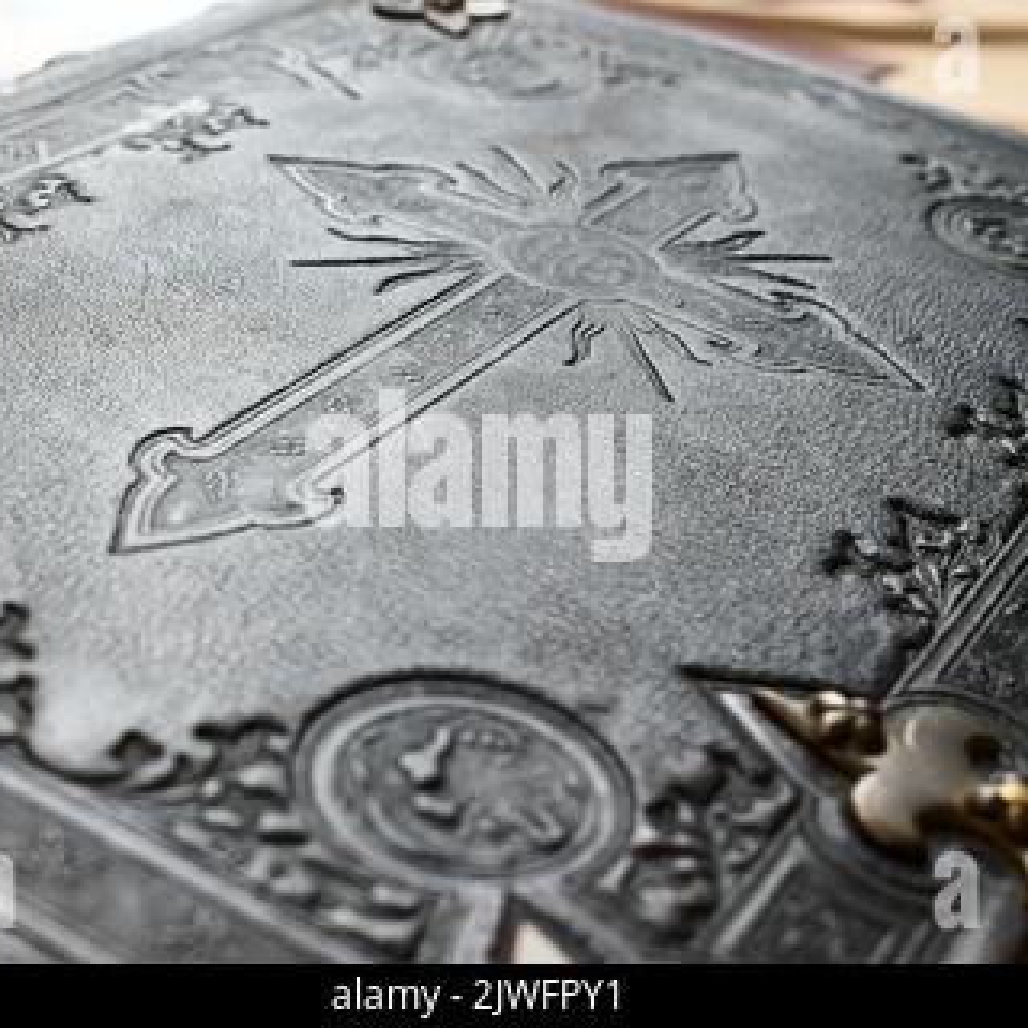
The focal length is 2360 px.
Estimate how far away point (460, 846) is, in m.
0.296
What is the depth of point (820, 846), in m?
0.304
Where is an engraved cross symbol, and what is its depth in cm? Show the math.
Location: (496, 303)
Endpoints: (136, 451), (824, 258)
Size in the image = sqrt((824 - 136)^2 + (451 - 258)^2) = 715 px
Actual size ≈ 12.7 cm
Distance from the camera = focal length * actual size / size in the image = 2360 * 12.7 / 715 = 41.9 cm
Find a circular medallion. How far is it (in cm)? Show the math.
Location: (460, 782)
Endpoints: (300, 756), (624, 804)
Size in the image = sqrt((624 - 300)^2 + (804 - 756)^2) = 328 px
Actual size ≈ 4.2 cm
Distance from the camera = focal length * actual size / size in the image = 2360 * 4.2 / 328 = 30.2 cm
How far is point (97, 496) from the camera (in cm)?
34.1
